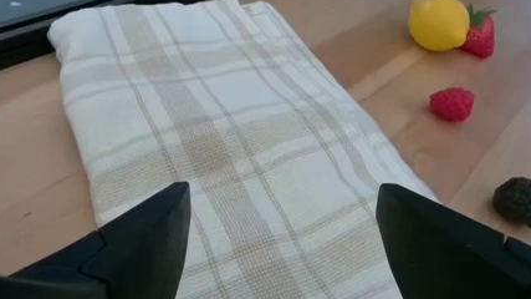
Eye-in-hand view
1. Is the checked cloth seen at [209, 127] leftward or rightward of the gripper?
Left.
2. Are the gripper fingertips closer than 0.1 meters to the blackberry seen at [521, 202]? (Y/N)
N.
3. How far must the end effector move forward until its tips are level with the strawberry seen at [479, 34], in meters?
0.248 meters.
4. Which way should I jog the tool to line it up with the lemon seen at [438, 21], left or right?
Right.
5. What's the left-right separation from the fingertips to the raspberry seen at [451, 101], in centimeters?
Right: 13.7 centimeters.
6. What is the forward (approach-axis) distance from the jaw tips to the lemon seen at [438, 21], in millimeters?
240 millimeters.
